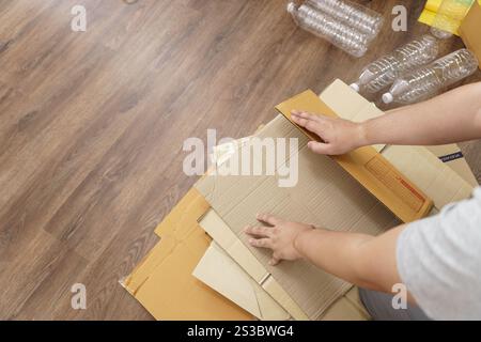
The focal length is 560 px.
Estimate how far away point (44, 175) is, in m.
1.45
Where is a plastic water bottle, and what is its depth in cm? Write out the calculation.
Pixel: (397, 64)
Opposite edges: (353, 88), (436, 41)
Size in the image = sqrt((436 - 353)**2 + (88 - 41)**2) = 95 px
True size ~ 27.0 cm
Distance from the camera = focal length * true size / size in the image = 560 * 27.0 / 95 = 159.2 cm
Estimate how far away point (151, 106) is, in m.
1.53
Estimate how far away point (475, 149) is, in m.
1.49
